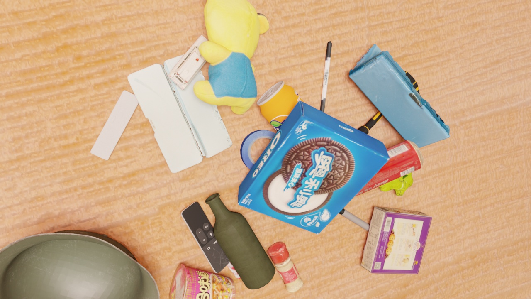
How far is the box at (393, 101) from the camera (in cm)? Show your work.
Opposite edges: (362, 55), (437, 141)
Physical span ≈ 24.0 cm
Span in pixels = √((437 - 362)² + (141 - 55)²) = 114 px
Focal length ≈ 380 px
Depth = focal length × physical span / span in pixels = 380 × 24.0 / 114 = 80.0 cm
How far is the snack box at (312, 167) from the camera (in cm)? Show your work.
Opposite edges: (347, 124), (278, 219)
Physical span ≈ 22.7 cm
Span in pixels = √((347 - 278)² + (219 - 124)²) = 117 px
Depth = focal length × physical span / span in pixels = 380 × 22.7 / 117 = 73.7 cm
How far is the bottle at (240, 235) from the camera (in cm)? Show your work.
Opposite edges: (209, 195), (264, 286)
Physical span ≈ 21.2 cm
Span in pixels = √((264 - 209)² + (286 - 195)²) = 106 px
Depth = focal length × physical span / span in pixels = 380 × 21.2 / 106 = 76.0 cm
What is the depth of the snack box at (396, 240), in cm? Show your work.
Opposite edges: (403, 209), (388, 273)
Physical span ≈ 15.1 cm
Span in pixels = √((403 - 388)² + (273 - 209)²) = 66 px
Depth = focal length × physical span / span in pixels = 380 × 15.1 / 66 = 86.9 cm
